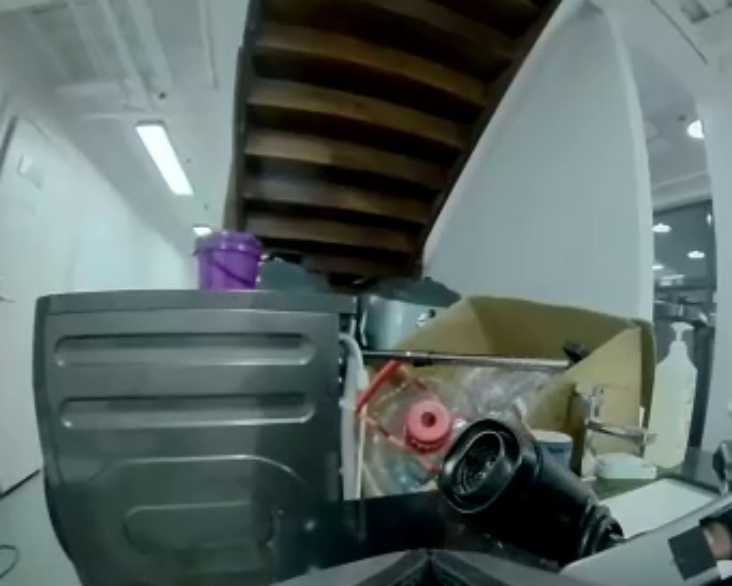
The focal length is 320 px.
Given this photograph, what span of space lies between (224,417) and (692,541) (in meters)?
0.54

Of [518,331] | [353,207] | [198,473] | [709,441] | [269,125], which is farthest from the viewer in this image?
[353,207]

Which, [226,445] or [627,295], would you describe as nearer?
[226,445]

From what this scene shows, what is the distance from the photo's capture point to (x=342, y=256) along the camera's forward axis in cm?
250.0

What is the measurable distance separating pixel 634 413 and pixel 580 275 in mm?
749

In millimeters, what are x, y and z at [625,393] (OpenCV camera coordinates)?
(493, 167, 476)

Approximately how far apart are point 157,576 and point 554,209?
5.579ft

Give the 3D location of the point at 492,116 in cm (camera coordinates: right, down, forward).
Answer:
(63.4, -98.4, 166.4)

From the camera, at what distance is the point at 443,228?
7.347 feet

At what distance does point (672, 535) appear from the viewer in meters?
0.07

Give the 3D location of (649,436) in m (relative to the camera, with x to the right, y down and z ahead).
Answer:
(0.405, 0.184, 0.323)

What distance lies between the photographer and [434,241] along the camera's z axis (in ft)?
7.61

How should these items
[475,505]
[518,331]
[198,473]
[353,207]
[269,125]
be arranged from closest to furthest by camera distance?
1. [475,505]
2. [198,473]
3. [518,331]
4. [269,125]
5. [353,207]

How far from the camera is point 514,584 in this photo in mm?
58

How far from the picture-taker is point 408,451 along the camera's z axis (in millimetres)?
432

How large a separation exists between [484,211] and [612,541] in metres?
1.87

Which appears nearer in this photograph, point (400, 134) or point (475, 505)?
point (475, 505)

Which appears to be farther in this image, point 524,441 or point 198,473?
point 198,473

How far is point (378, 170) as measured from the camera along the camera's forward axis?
1917 millimetres

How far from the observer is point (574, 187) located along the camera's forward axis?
119.4 centimetres

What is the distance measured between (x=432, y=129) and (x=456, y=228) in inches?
24.52

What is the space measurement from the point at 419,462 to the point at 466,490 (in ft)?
0.97

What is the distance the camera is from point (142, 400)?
0.44 metres
